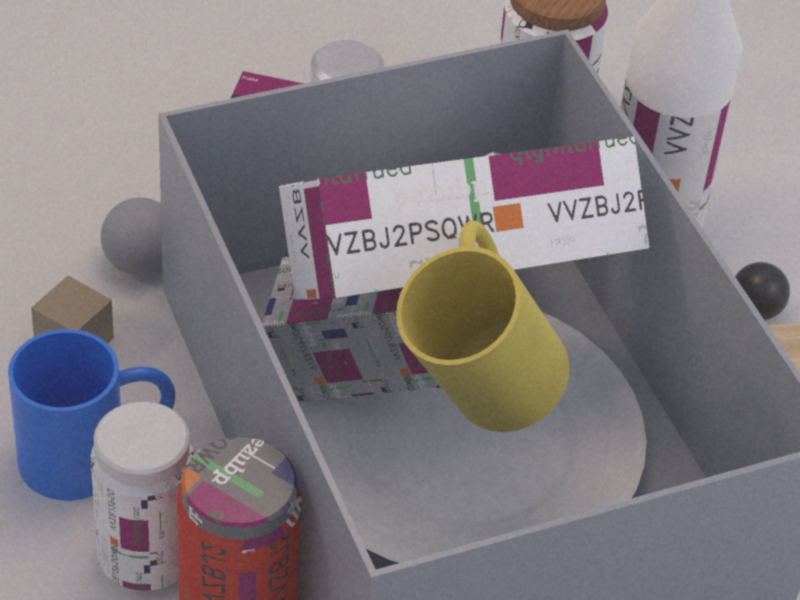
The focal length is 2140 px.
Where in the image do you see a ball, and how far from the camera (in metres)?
(134, 236), 1.510 metres

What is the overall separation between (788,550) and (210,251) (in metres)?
0.408

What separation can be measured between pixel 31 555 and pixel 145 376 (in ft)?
0.446

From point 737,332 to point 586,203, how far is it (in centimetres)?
12.7

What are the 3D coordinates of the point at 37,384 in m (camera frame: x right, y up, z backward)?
(-0.239, -0.056, -1.410)

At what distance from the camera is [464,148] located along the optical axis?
1.549 m

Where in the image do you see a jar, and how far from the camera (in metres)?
(139, 493), 1.284 metres

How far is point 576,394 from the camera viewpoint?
1.481 m

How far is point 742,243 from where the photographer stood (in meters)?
1.613

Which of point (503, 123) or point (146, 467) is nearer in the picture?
point (146, 467)

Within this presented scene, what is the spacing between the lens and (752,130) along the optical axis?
170.4 centimetres

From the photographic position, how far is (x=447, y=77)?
1491 mm

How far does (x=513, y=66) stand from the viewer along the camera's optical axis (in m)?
1.508

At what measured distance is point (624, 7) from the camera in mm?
1802

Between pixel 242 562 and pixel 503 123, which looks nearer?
pixel 242 562

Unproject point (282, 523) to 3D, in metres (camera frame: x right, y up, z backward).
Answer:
(-0.069, -0.131, -1.249)

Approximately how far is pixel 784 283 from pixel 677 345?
0.441 feet

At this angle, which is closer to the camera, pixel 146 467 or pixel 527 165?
pixel 146 467

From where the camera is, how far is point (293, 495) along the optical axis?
1250mm
